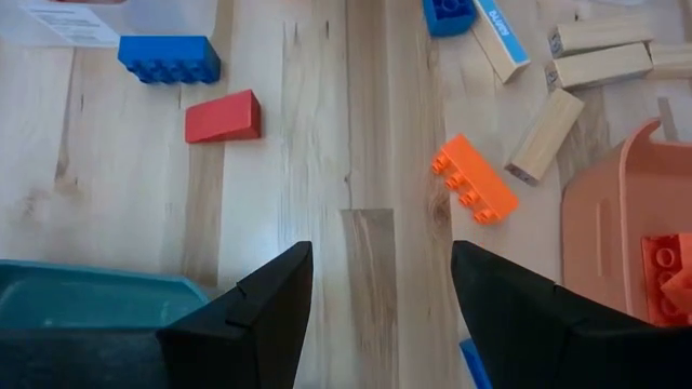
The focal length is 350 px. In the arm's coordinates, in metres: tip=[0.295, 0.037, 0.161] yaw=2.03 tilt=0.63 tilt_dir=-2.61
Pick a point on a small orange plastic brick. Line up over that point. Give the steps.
Small orange plastic brick: pixel (471, 178)
Where the gripper would land: (375, 283)
Error right in the picture ≈ 0.068 m
Error up in the picture ≈ 0.067 m
Picture right, in the arm's axes = (cos(yaw), sin(yaw)) = (cos(2.03), sin(2.03)) = (-0.443, 0.896)
Picture up, in the arm's axes = (-sin(yaw), cos(yaw)) = (-0.896, -0.443)
Move = error right × picture right + error up × picture up = 0.068 × (-0.443, 0.896) + 0.067 × (-0.896, -0.443) = (-0.090, 0.031) m
Target = tip + move = (0.295, 0.037) + (-0.090, 0.031) = (0.205, 0.068) m
Distance to move = √((-0.090)² + 0.031²) = 0.095 m
Lined up already (within 0.02 m)? 0.095 ≥ 0.02, so no
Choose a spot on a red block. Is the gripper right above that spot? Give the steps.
Red block: pixel (224, 119)
Where the gripper would land: (375, 283)
Error right in the picture ≈ -0.110 m
Error up in the picture ≈ 0.118 m
Picture right, in the arm's axes = (cos(yaw), sin(yaw)) = (cos(2.03), sin(2.03)) = (-0.443, 0.896)
Picture up, in the arm's axes = (-sin(yaw), cos(yaw)) = (-0.896, -0.443)
Move = error right × picture right + error up × picture up = -0.110 × (-0.443, 0.896) + 0.118 × (-0.896, -0.443) = (-0.057, -0.151) m
Target = tip + move = (0.295, 0.037) + (-0.057, -0.151) = (0.238, -0.114) m
Distance to move = √((-0.057)² + (-0.151)²) = 0.161 m
Lined up (within 0.02 m)? 0.161 ≥ 0.02, so no
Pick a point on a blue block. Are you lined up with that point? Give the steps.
Blue block: pixel (169, 59)
Where the gripper would land: (375, 283)
Error right in the picture ≈ -0.149 m
Error up in the picture ≈ 0.157 m
Picture right, in the arm's axes = (cos(yaw), sin(yaw)) = (cos(2.03), sin(2.03)) = (-0.443, 0.896)
Picture up, in the arm's axes = (-sin(yaw), cos(yaw)) = (-0.896, -0.443)
Move = error right × picture right + error up × picture up = -0.149 × (-0.443, 0.896) + 0.157 × (-0.896, -0.443) = (-0.075, -0.203) m
Target = tip + move = (0.295, 0.037) + (-0.075, -0.203) = (0.220, -0.166) m
Distance to move = √((-0.075)² + (-0.203)²) = 0.216 m
Lined up (within 0.02 m)? 0.216 ≥ 0.02, so no
